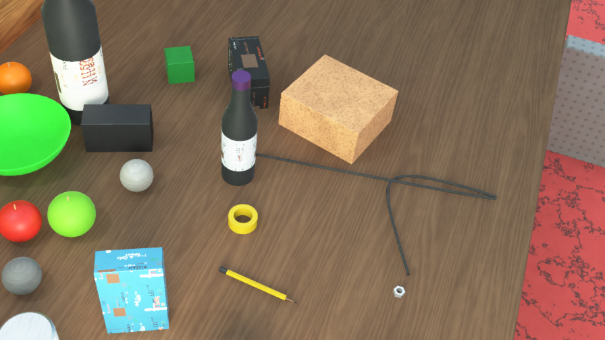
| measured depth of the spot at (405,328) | 1.1 m. |
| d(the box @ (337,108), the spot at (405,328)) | 0.4 m. |
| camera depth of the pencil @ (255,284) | 1.1 m. |
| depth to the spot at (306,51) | 1.5 m. |
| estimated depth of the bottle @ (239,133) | 1.1 m. |
